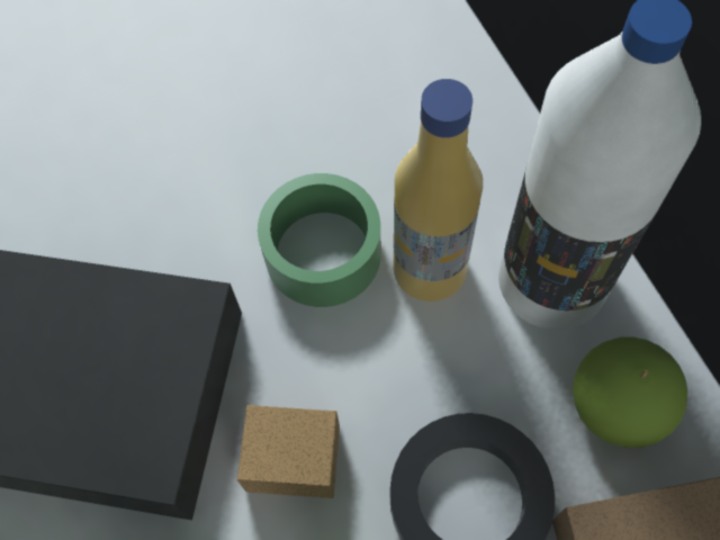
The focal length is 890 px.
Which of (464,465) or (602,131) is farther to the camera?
(464,465)

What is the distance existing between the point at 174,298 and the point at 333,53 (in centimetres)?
29.7

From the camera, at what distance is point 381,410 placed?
2.215 feet

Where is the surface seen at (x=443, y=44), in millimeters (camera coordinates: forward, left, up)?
(818, -77, 208)

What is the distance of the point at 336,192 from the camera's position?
0.71m

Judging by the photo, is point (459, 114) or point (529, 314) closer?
point (459, 114)

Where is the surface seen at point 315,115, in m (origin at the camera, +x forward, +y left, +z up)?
(0.789, 0.039, 0.137)

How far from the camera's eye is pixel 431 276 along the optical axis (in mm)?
667

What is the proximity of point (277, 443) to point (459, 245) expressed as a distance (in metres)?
0.19

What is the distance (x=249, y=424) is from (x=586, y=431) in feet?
0.82

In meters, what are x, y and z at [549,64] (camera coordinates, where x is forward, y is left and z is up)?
(1.244, -0.265, 0.287)

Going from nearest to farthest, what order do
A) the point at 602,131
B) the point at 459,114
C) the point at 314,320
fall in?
1. the point at 602,131
2. the point at 459,114
3. the point at 314,320

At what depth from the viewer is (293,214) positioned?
2.400 ft

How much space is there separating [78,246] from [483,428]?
36.4 cm

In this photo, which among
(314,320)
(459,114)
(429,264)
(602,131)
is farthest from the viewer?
(314,320)

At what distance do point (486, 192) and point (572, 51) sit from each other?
0.50 meters

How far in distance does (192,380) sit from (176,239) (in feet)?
0.52

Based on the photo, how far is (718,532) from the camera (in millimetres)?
576

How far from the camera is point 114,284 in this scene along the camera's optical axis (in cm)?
65.9

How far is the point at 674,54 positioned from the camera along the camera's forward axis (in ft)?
1.44

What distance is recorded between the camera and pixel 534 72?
4.263 ft

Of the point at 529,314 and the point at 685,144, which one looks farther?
the point at 529,314

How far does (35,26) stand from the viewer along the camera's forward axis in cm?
84.0
